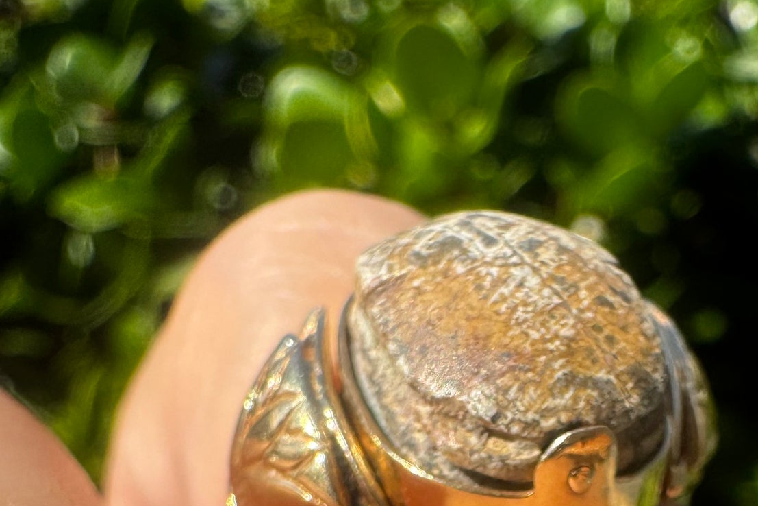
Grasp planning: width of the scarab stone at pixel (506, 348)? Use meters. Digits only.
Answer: 0.015
